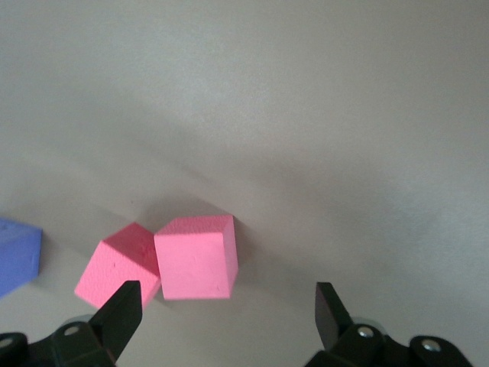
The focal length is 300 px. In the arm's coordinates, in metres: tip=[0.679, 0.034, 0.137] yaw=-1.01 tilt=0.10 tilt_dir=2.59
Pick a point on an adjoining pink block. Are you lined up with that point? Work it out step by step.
Adjoining pink block: pixel (195, 246)
Spot straight below the gripper: (249, 229)
Gap right in the image ~ -0.041 m
Gap up in the image ~ 0.001 m
Image right, in the arm's axes = (cos(yaw), sin(yaw)) = (cos(-1.01), sin(-1.01)) = (0.532, -0.847)
Image up, in the arm's axes = (-sin(yaw), cos(yaw)) = (0.847, 0.532)
Move = gap right * image right + gap up * image up = -0.041 * (0.532, -0.847) + 0.001 * (0.847, 0.532) = (-0.021, 0.035) m
Target = tip + move = (0.679, 0.034) + (-0.021, 0.035) = (0.658, 0.069) m
Distance to move = sqrt((-0.021)**2 + 0.035**2) = 0.041 m
Lined up (within 0.02 m)? 0.041 >= 0.02, so no
